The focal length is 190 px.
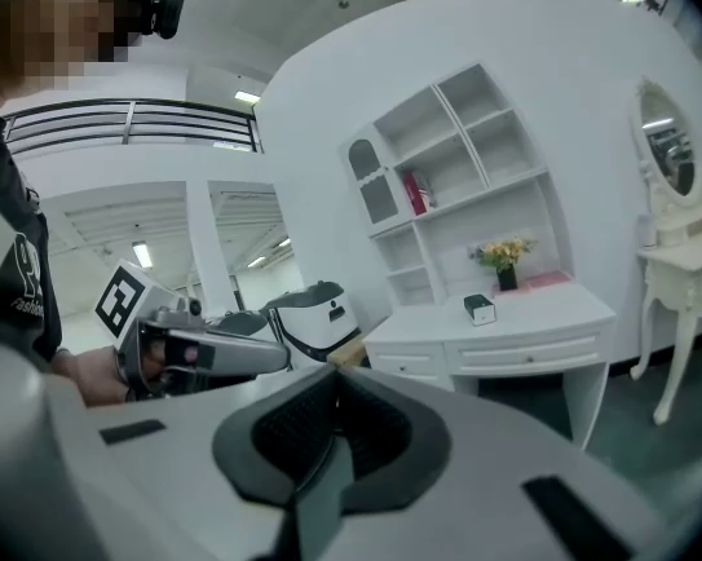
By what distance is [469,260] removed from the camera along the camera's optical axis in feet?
3.594

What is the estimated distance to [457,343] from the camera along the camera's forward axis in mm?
663

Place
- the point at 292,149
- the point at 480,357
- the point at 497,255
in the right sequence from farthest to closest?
the point at 292,149 > the point at 497,255 > the point at 480,357

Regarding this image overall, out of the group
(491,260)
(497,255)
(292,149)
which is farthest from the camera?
(292,149)

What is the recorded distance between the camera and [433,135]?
99.2 centimetres

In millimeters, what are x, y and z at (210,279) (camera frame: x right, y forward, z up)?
(-1191, 1432, -2)

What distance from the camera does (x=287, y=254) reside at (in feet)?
15.145

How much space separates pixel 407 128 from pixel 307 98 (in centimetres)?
118.4

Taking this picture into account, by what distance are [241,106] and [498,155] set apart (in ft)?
11.017

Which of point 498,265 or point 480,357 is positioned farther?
point 498,265

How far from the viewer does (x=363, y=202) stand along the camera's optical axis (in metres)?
1.152

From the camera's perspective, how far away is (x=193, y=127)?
1.545 metres

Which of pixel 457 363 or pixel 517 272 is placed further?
pixel 517 272

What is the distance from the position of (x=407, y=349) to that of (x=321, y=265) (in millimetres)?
1290

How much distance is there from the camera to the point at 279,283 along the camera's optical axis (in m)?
5.107

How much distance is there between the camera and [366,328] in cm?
170.8

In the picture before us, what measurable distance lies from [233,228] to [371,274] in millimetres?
2984

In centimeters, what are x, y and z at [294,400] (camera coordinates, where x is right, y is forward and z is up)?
(-2.5, 7.9, -5.5)

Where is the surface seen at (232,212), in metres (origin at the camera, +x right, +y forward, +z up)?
(-1.827, 2.613, 1.040)

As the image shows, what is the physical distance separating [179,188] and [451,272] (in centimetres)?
240.5

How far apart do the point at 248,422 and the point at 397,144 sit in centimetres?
149.9

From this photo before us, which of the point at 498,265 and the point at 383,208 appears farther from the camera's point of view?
the point at 383,208

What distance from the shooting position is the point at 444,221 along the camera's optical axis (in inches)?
44.67
